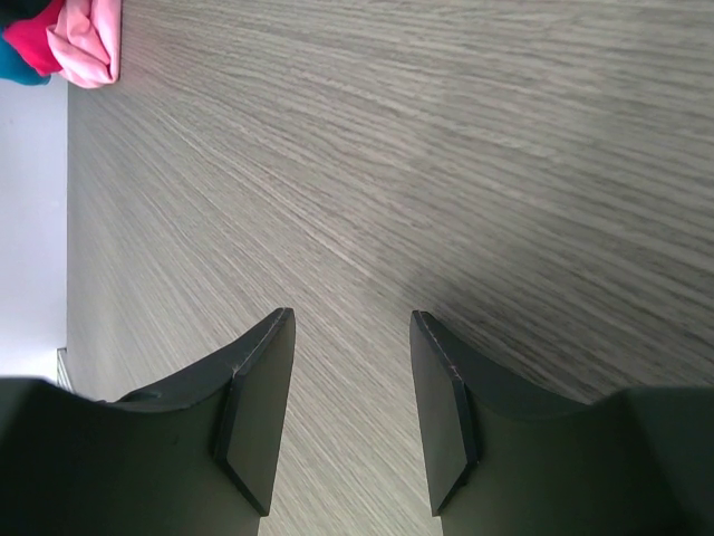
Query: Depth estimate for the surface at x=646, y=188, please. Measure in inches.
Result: 4 in
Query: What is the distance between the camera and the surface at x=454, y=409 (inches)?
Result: 3 in
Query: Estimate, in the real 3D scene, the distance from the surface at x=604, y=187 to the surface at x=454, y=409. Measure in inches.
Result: 3 in
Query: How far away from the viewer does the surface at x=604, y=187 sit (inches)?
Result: 4 in
